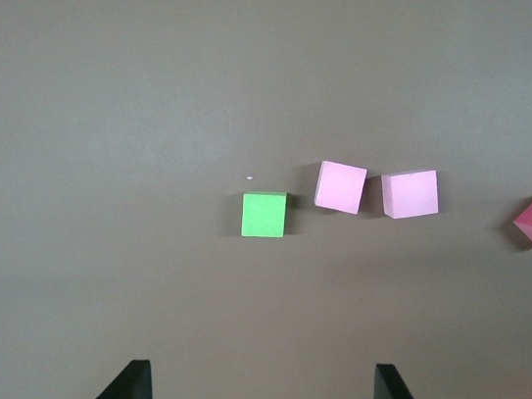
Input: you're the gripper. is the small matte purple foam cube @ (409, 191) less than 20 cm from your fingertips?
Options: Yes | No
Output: No
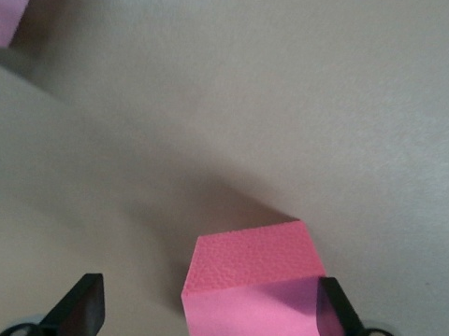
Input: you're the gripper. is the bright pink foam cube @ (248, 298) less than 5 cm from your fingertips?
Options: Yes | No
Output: Yes
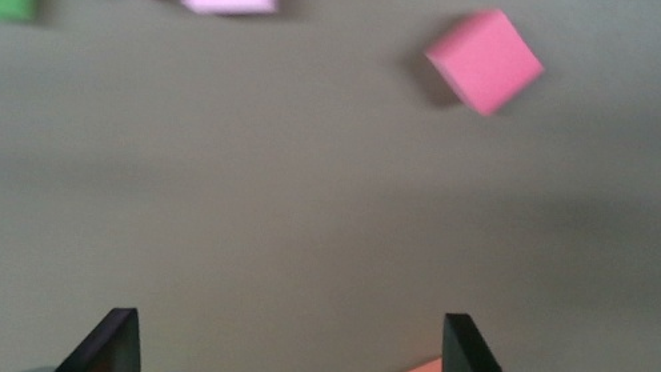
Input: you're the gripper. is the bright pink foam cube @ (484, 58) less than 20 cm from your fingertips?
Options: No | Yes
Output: No
